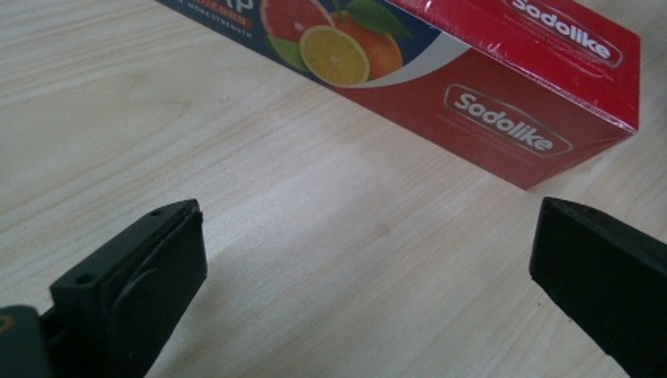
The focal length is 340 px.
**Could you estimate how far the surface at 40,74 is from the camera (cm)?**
Depth: 13.0 centimeters.

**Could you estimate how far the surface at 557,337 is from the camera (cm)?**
Depth: 13.6 centimeters.

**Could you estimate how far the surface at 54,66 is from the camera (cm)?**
Depth: 13.2 centimeters.

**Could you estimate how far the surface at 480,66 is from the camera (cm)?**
Depth: 11.9 centimeters.

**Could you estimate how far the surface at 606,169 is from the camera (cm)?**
Depth: 17.6 centimeters.

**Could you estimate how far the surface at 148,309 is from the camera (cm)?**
Depth: 6.5 centimeters.

